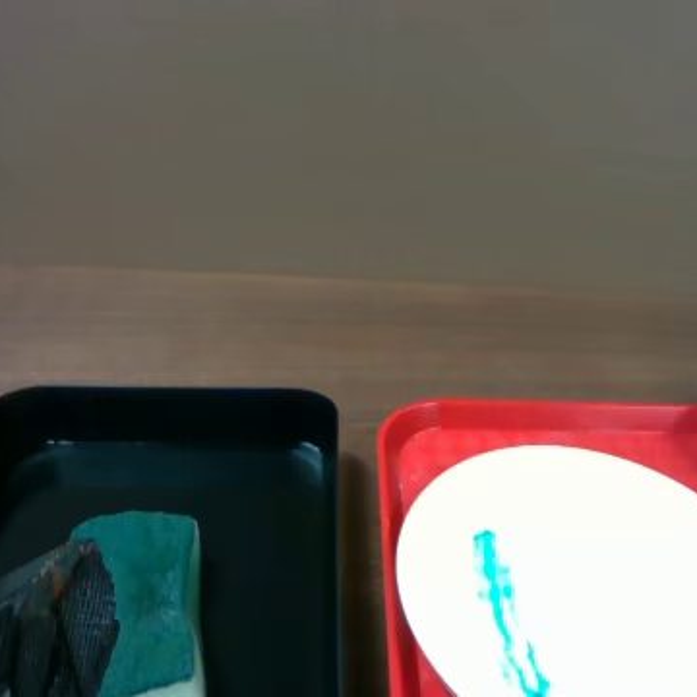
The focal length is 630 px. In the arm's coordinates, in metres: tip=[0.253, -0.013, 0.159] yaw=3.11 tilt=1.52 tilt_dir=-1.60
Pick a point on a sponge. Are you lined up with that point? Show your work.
Sponge: at (148, 541)
Going straight down, the gripper lands: below the image
Gap right in the image ≈ -0.107 m
Gap up in the image ≈ 0.129 m
Image right, in the arm's axes = (cos(yaw), sin(yaw)) = (cos(3.11), sin(3.11)) = (-1.000, 0.032)
Image up, in the arm's axes = (-sin(yaw), cos(yaw)) = (-0.032, -1.000)
Move = gap right * image right + gap up * image up = -0.107 * (-1.000, 0.032) + 0.129 * (-0.032, -1.000) = (0.103, -0.132) m
New position = tip + move = (0.253, -0.013) + (0.103, -0.132) = (0.356, -0.145) m
Distance to move = sqrt(0.103^2 + (-0.132)^2) = 0.167 m
Lined up (within 0.02 m)? 0.167 >= 0.02, so no
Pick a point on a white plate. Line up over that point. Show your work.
White plate: at (548, 523)
Going straight down, the gripper lands: below the image
Gap right in the image ≈ 0.082 m
Gap up in the image ≈ 0.185 m
Image right, in the arm's axes = (cos(yaw), sin(yaw)) = (cos(3.11), sin(3.11)) = (-1.000, 0.032)
Image up, in the arm's axes = (-sin(yaw), cos(yaw)) = (-0.032, -1.000)
Move = gap right * image right + gap up * image up = 0.082 * (-1.000, 0.032) + 0.185 * (-0.032, -1.000) = (-0.088, -0.182) m
New position = tip + move = (0.253, -0.013) + (-0.088, -0.182) = (0.165, -0.195) m
Distance to move = sqrt((-0.088)^2 + (-0.182)^2) = 0.202 m
Lined up before moving (within 0.02 m)? 0.202 >= 0.02, so no
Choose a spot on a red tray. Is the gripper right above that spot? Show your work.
Red tray: at (672, 436)
Going straight down, the gripper lands: below the image
Gap right in the image ≈ 0.183 m
Gap up in the image ≈ 0.278 m
Image right, in the arm's axes = (cos(yaw), sin(yaw)) = (cos(3.11), sin(3.11)) = (-1.000, 0.032)
Image up, in the arm's axes = (-sin(yaw), cos(yaw)) = (-0.032, -1.000)
Move = gap right * image right + gap up * image up = 0.183 * (-1.000, 0.032) + 0.278 * (-0.032, -1.000) = (-0.192, -0.272) m
New position = tip + move = (0.253, -0.013) + (-0.192, -0.272) = (0.061, -0.285) m
Distance to move = sqrt((-0.192)^2 + (-0.272)^2) = 0.333 m
Lined up (within 0.02 m)? 0.333 >= 0.02, so no
